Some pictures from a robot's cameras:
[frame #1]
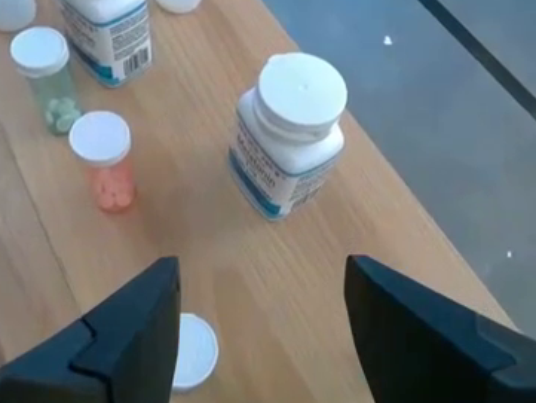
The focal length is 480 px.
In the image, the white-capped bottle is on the left.
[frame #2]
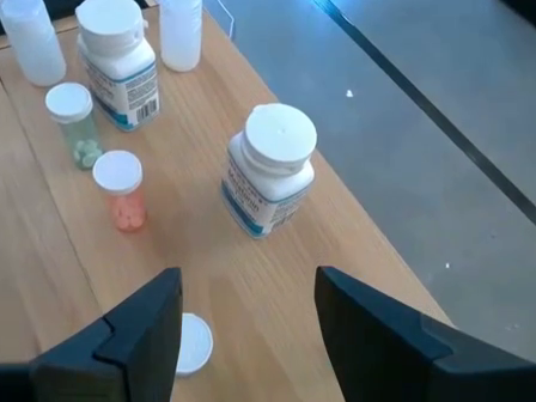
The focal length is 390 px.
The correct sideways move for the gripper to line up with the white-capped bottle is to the left.
